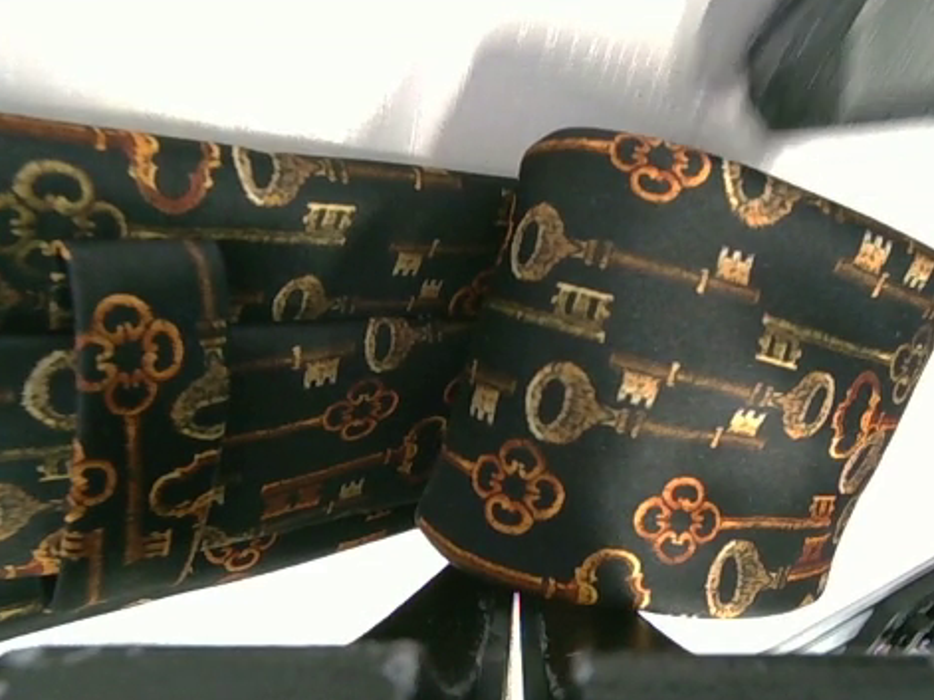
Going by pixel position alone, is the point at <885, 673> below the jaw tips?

yes

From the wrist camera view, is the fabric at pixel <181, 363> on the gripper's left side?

yes

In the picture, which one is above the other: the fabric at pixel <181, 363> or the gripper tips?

the fabric at pixel <181, 363>

